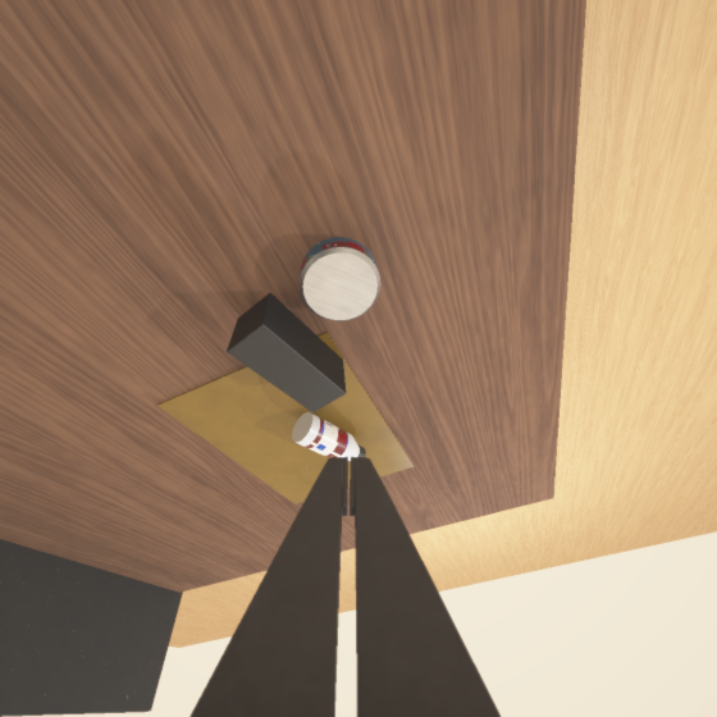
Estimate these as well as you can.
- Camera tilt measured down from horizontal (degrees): 49
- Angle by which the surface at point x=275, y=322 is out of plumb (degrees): 0
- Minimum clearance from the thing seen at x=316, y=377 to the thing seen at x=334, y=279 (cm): 3
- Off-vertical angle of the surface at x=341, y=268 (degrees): 90
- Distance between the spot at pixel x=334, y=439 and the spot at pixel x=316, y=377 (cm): 16
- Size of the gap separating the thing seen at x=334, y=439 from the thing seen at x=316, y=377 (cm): 6
